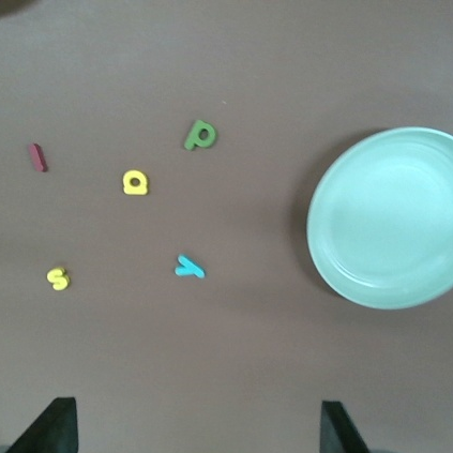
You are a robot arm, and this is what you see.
remaining stroke from the gripper tips to the blue plate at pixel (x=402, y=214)	11.9in
the blue plate lateral offset relative to the gripper	8.0in to the right
